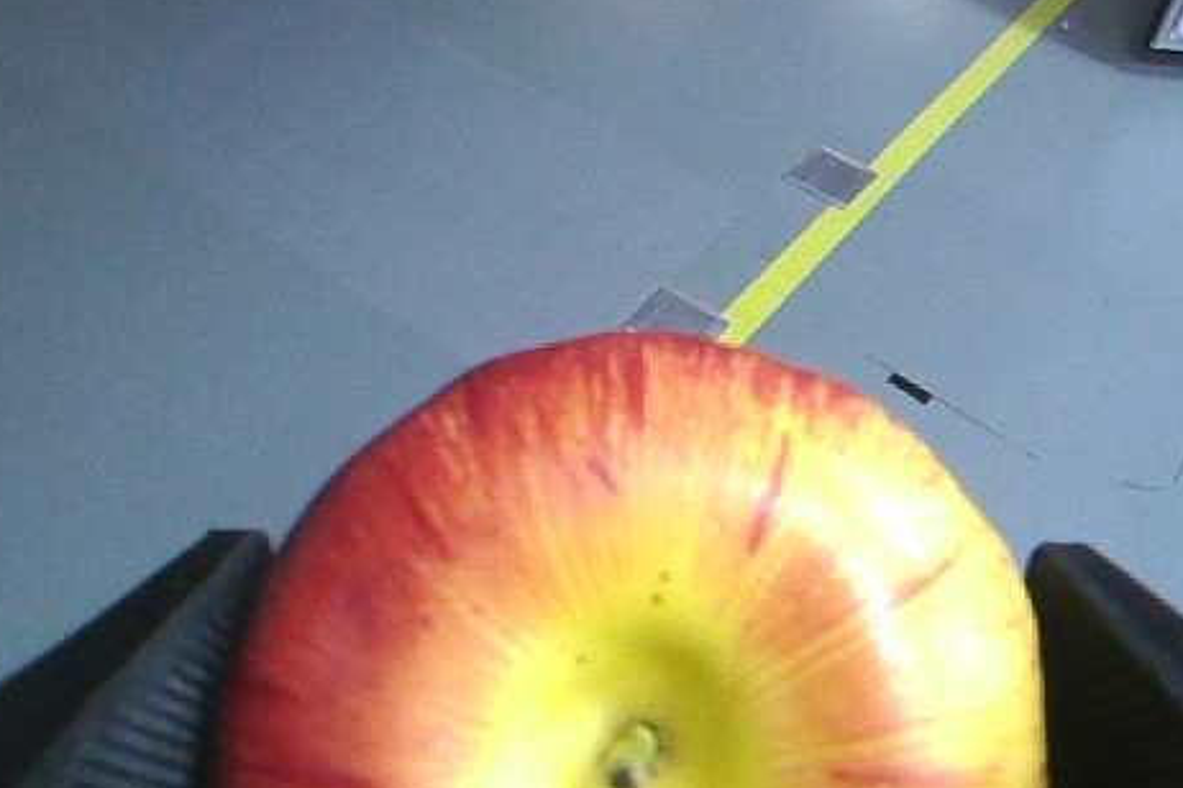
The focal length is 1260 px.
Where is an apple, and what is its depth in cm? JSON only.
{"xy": [638, 666], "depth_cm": 10.4}
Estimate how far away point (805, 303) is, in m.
1.828
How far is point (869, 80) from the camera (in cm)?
222.3
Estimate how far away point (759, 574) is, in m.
0.104
